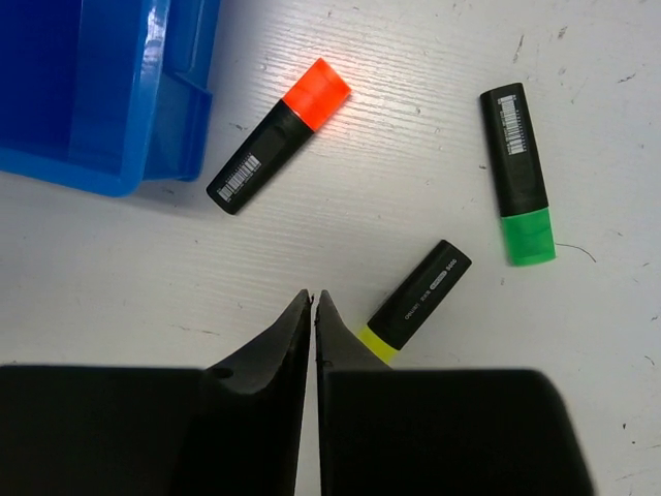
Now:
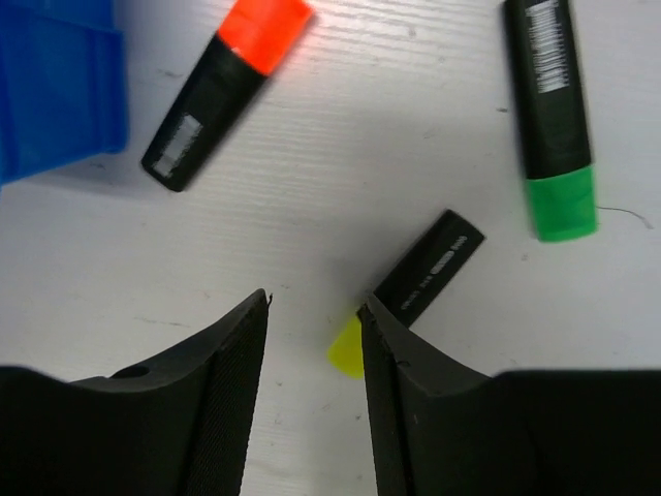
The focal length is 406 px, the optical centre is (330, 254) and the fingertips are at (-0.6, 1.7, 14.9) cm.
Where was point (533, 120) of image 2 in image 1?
[503, 173]
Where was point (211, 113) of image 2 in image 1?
[270, 154]
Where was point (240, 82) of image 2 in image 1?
[295, 134]
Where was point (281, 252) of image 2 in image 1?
[306, 270]
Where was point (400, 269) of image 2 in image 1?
[404, 285]
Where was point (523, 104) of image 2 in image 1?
[496, 162]
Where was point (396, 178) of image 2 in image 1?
[403, 213]
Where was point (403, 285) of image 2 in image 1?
[407, 298]
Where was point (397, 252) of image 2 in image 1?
[402, 273]
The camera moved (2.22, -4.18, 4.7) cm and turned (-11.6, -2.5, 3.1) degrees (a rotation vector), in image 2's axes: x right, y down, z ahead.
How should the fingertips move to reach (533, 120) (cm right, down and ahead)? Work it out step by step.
In image 1: (503, 173)
Lens distortion: small
Corrected for the turn = (503, 173) rotated by (11.6, 2.5, -3.1) degrees = (530, 69)
Parallax in y = 69 - 120 = -51 px
Pixels from centre = 69 - 254 = -185 px
Depth = (focal length × move down - pixels from centre × move ahead) / parallax = (406 × (-4.18) - (-185) × 4.7) / (-51) = (-1697.08 - (-869.5)) / (-51) = -827.58 / (-51) = 16.2 cm
Right of the camera = (x - centre x) × depth / focal length = (533 - 330) × 16.2 / 406 = 8.1 cm
Down from the camera = (y - centre y) × depth / focal length = (120 - 254) × 16.2 / 406 = -5.3 cm
Offset = (right, down, depth) - fingertips = (8.1, -5.3, 16.2) - (-0.6, 1.7, 14.9) = (8.7, -7.0, 1.3) cm
Between the fingers? no
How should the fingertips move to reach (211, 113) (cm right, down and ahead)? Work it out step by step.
In image 1: (270, 154)
Lens distortion: small
Corrected for the turn = (270, 154) rotated by (11.6, 2.5, -3.1) degrees = (276, 65)
Parallax in x = 276 - 211 = 65 px
Pixels from centre = 276 - 330 = -54 px
Depth = (focal length × move right - pixels from centre × move ahead) / parallax = (406 × 2.22 - (-54) × 4.7) / 65 = (901.32 - (-253.8)) / 65 = 1155.12 / 65 = 17.8 cm
Right of the camera = (x - centre x) × depth / focal length = (211 - 330) × 17.8 / 406 = -5.2 cm
Down from the camera = (y - centre y) × depth / focal length = (113 - 254) × 17.8 / 406 = -6.2 cm
Offset = (right, down, depth) - fingertips = (-5.2, -6.2, 17.8) - (-0.6, 1.7, 14.9) = (-4.6, -7.9, 2.9) cm
Between the fingers? no
